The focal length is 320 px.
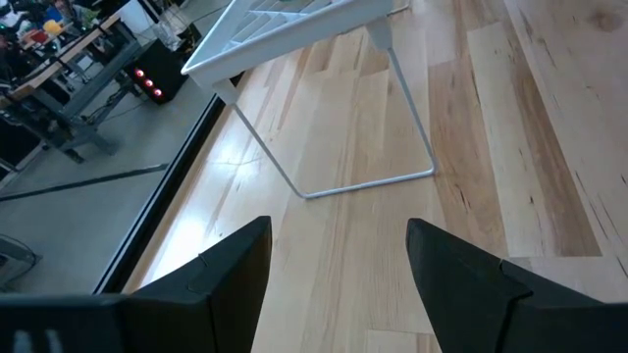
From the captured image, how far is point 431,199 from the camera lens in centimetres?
24.9

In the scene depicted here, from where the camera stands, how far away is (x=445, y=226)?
9.05 inches

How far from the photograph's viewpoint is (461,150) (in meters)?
0.265

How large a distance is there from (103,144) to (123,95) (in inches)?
24.32

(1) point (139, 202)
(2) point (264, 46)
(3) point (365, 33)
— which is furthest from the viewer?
(1) point (139, 202)

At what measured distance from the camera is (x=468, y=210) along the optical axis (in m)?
0.229

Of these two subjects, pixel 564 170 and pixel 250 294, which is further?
pixel 564 170

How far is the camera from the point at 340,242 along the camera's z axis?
261 millimetres

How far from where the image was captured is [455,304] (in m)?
0.078

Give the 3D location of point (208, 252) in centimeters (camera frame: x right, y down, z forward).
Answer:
(-2.6, 1.7, 7.6)

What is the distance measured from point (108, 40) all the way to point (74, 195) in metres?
1.476

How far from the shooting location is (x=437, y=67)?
1.146ft

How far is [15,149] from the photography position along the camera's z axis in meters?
3.041

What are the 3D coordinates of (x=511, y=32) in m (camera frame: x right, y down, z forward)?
(0.204, -0.154, 0.330)

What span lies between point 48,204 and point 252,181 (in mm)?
3061

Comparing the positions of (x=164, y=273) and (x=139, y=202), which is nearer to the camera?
(x=164, y=273)

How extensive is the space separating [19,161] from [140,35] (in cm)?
170.8
